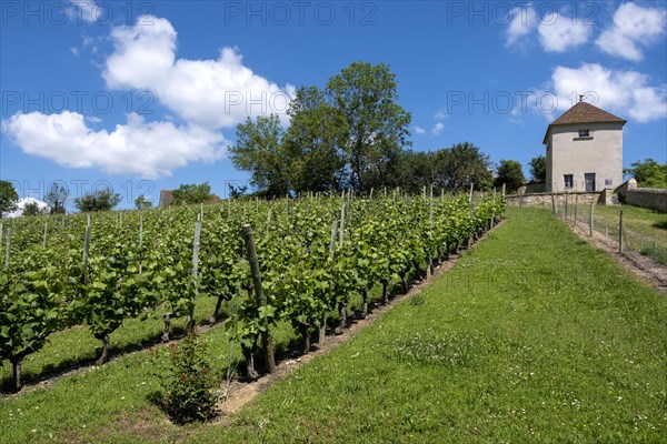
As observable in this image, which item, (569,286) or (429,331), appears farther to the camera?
(569,286)

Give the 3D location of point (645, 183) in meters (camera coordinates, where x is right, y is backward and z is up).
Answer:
(27.66, -44.22, 3.40)

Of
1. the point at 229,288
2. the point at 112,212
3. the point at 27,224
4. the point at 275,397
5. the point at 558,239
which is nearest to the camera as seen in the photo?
the point at 275,397

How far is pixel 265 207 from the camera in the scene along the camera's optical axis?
1016 inches

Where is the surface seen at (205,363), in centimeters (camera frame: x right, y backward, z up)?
(-165, -641, -182)

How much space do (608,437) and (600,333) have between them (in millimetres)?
4212

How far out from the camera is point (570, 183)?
4234 centimetres

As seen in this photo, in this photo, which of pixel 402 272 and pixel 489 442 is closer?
pixel 489 442

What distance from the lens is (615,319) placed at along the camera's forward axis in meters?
9.84

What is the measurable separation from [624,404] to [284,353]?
5.21 m

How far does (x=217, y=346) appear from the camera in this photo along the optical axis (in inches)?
348

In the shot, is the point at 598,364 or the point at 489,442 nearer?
the point at 489,442

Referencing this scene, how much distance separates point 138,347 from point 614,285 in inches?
429

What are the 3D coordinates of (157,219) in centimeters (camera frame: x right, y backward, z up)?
(-848, -2398, 13)

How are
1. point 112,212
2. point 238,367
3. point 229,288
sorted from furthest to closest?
point 112,212, point 229,288, point 238,367

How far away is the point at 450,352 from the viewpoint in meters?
7.82

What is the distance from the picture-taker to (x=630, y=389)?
655 centimetres

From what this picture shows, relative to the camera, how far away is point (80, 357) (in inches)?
353

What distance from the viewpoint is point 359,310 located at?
454 inches

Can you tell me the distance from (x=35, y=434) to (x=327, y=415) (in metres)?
3.36

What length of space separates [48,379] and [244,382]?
330cm

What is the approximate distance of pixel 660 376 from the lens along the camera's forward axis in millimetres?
7012

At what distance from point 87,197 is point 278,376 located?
58.2 m
